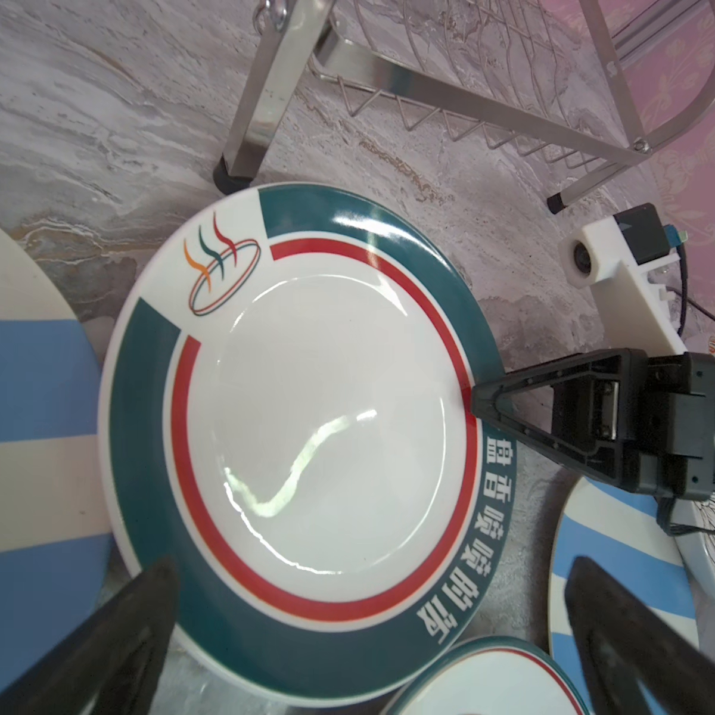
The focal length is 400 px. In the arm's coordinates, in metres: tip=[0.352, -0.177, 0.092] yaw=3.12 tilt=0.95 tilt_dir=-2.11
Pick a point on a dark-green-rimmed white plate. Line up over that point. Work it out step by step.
Dark-green-rimmed white plate: pixel (330, 434)
Going straight down, the gripper lands at: (256, 550)
Gap right in the image ≈ 0.033 m
Gap up in the image ≈ 0.044 m
Image right, in the arm's axes = (cos(yaw), sin(yaw)) = (cos(3.12), sin(3.12)) = (-1.000, 0.022)
Image up, in the arm's axes = (-sin(yaw), cos(yaw)) = (-0.022, -1.000)
Move = gap right * image right + gap up * image up = 0.033 * (-1.000, 0.022) + 0.044 * (-0.022, -1.000) = (-0.034, -0.043) m
Target = tip + move = (0.352, -0.177) + (-0.034, -0.043) = (0.318, -0.220) m
Length of the move = sqrt((-0.034)^2 + (-0.043)^2) = 0.055 m
Lined up already (within 0.02 m)? 0.055 >= 0.02, so no
